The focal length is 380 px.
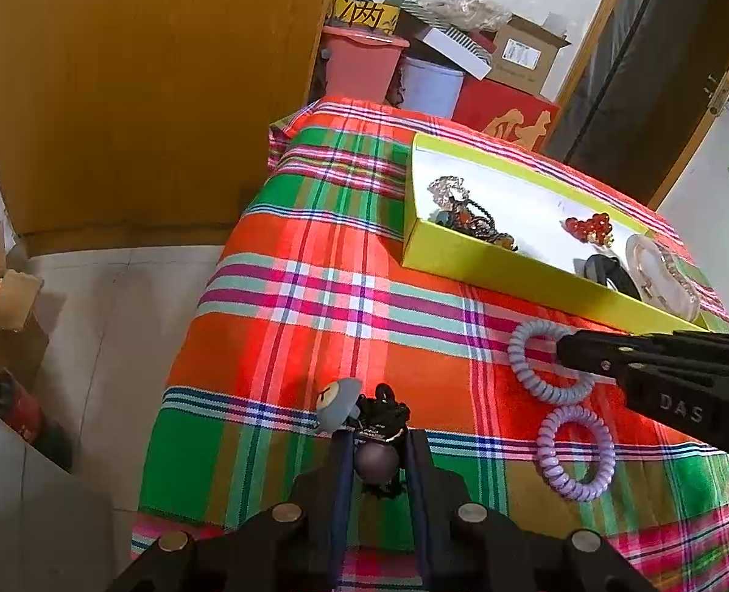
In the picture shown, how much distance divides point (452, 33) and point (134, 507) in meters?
1.29

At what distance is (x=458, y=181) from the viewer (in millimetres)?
292

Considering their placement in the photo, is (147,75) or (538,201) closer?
(538,201)

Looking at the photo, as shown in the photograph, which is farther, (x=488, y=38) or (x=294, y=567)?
(x=488, y=38)

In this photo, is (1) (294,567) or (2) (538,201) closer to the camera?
(1) (294,567)

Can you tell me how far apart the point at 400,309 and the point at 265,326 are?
7.0cm

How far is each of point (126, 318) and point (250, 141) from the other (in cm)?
46.7

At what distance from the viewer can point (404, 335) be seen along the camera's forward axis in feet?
0.61

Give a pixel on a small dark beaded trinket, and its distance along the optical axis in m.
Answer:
(380, 422), 0.115 m

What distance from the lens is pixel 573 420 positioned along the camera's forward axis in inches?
6.63

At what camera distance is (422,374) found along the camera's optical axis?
0.17 m

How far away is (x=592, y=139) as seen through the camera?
1.60 m

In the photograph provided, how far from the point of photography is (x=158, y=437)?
0.408 ft

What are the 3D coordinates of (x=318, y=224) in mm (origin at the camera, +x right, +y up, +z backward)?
(-29, 45, -231)

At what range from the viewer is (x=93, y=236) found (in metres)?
0.78

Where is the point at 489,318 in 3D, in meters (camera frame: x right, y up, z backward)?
(0.071, -0.012, -0.207)

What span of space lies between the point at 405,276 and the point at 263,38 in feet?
2.01

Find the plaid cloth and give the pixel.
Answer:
(288, 307)

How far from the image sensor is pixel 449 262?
0.700 feet
